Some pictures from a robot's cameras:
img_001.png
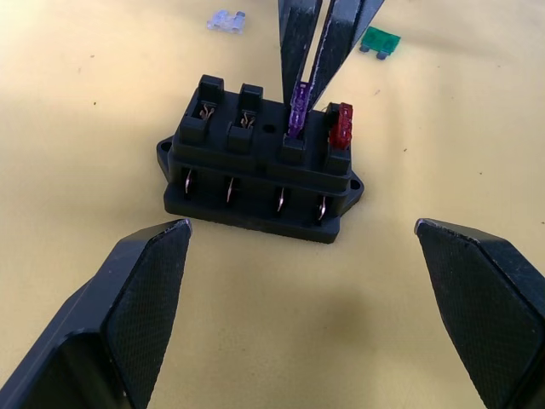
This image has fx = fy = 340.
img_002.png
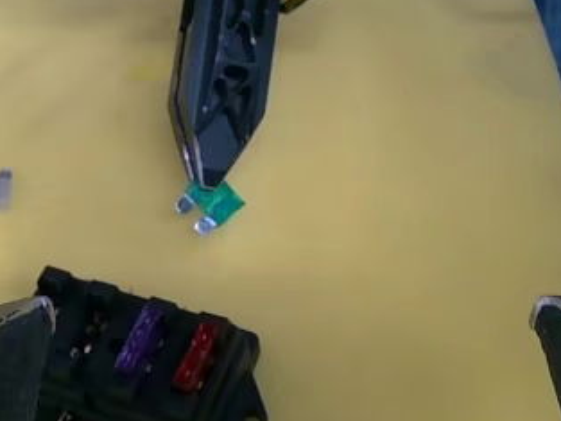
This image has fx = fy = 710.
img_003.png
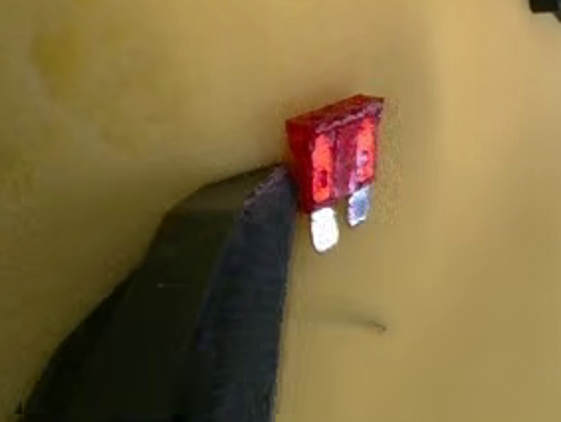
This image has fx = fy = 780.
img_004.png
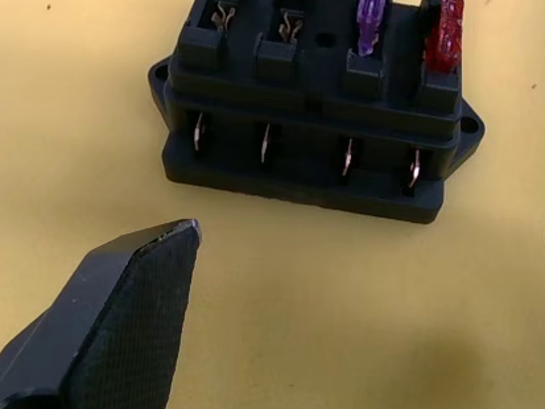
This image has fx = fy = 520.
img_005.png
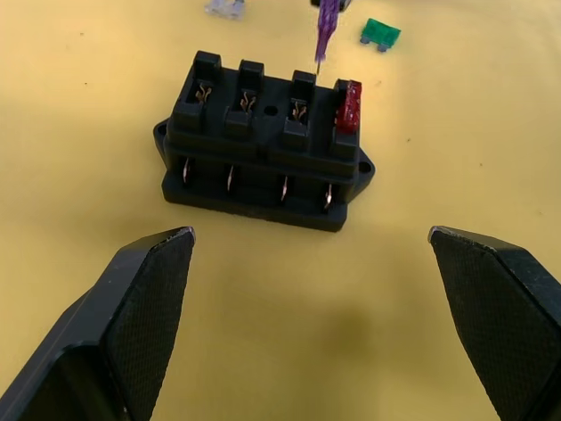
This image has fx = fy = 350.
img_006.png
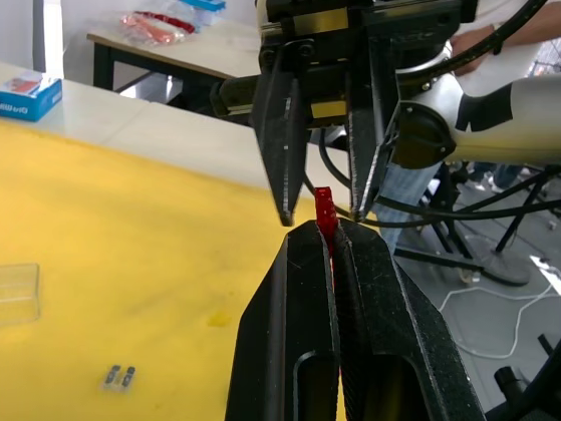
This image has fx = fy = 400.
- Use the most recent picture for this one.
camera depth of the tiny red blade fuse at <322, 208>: 10 cm
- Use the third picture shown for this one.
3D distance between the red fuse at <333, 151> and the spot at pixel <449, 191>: 4 cm
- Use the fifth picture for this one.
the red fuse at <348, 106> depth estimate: 12 cm
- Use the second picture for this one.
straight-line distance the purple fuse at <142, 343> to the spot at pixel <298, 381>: 5 cm
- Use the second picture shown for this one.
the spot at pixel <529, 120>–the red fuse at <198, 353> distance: 16 cm
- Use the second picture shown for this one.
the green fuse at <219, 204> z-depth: 24 cm
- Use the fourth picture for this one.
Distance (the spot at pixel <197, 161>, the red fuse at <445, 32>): 6 cm
